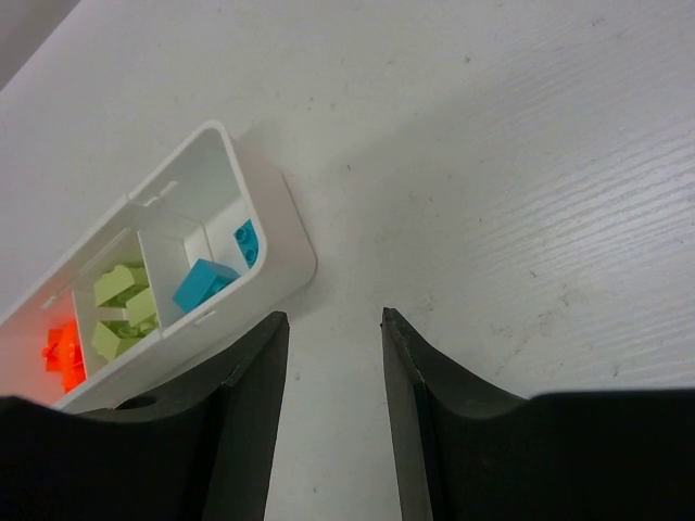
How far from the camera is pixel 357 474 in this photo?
0.761ft

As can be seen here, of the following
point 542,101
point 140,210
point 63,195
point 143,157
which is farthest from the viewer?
point 63,195

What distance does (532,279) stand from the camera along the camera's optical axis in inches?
7.89

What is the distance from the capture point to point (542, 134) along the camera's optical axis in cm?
20.6

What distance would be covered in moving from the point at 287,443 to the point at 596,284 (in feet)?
0.623

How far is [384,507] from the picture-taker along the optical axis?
22.2 centimetres

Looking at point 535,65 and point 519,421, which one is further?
point 535,65

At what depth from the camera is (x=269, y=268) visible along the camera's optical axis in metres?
0.212

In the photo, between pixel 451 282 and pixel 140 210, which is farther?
pixel 140 210

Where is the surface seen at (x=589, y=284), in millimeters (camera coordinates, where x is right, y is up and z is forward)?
(106, -9, 188)

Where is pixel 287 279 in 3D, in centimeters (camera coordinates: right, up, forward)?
(-3.5, -0.9, 23.8)

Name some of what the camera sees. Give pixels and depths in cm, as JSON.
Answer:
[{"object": "tray you see orange-red bricks", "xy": [63, 350], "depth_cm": 34.3}]

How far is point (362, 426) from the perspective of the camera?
0.234 metres

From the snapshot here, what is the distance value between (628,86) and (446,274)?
0.117 meters

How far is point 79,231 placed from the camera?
406mm

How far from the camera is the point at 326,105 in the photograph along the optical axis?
27.3cm

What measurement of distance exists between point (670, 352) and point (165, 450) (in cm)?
19.4

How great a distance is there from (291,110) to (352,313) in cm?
14.4
